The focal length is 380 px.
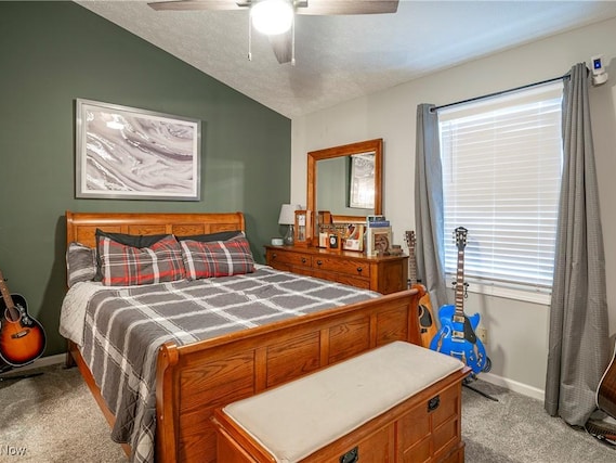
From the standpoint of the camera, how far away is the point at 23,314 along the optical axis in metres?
2.77

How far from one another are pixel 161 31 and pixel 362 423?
3.45 m

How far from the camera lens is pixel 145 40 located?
11.7 feet

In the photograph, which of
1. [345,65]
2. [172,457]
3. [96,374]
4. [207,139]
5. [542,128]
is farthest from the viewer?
[207,139]

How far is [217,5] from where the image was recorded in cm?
202

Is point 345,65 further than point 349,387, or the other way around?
point 345,65

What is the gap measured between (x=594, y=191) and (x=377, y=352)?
1631 mm

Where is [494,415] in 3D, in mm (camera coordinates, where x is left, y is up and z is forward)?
(-1180, -1165, 2418)

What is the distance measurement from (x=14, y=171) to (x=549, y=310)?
4.07 metres

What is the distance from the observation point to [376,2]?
1858 millimetres

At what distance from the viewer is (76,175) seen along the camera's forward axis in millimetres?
3247

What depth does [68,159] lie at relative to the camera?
3.22 meters

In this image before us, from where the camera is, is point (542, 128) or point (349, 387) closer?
point (349, 387)

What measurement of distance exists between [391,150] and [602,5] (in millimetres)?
1727

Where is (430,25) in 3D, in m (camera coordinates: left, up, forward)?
(-0.83, 1.40, 2.60)

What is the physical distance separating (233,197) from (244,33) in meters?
1.66

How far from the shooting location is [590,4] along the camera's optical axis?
2210mm

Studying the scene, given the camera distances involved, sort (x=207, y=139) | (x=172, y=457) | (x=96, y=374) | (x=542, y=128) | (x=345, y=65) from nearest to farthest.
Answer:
(x=172, y=457), (x=96, y=374), (x=542, y=128), (x=345, y=65), (x=207, y=139)

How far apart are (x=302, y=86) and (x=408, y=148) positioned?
4.08 feet

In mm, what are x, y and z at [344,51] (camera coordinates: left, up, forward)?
(-296, 1441, 3075)

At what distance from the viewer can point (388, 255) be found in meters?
3.39

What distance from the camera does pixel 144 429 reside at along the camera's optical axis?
1466 mm
